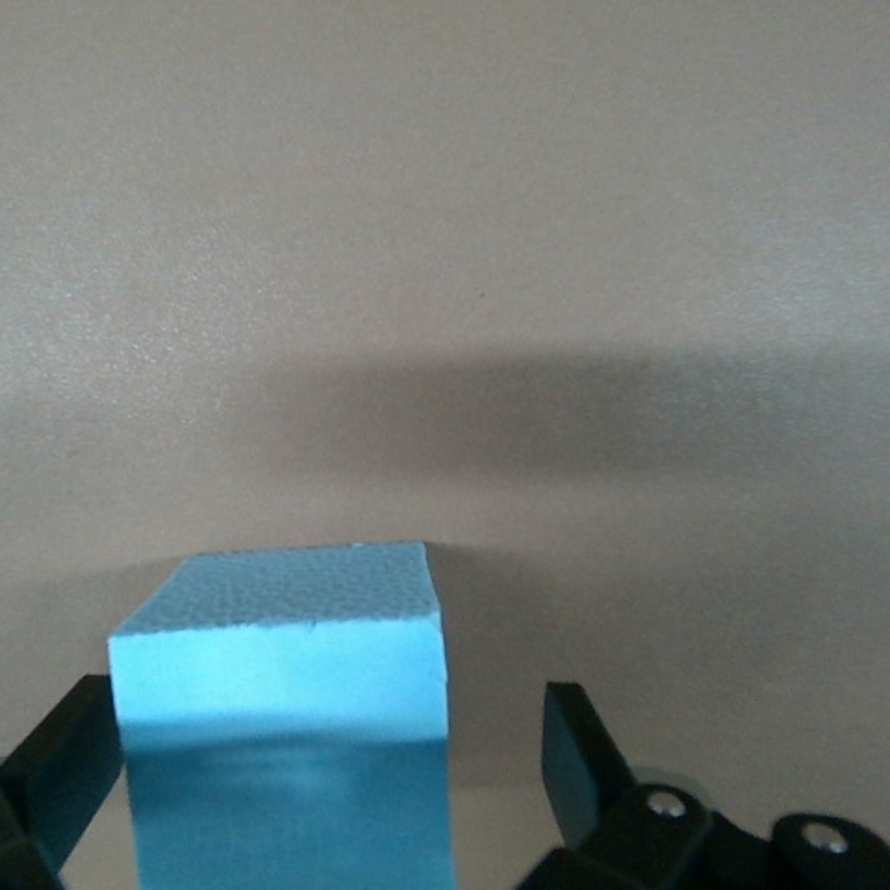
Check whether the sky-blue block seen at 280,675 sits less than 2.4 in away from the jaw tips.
yes
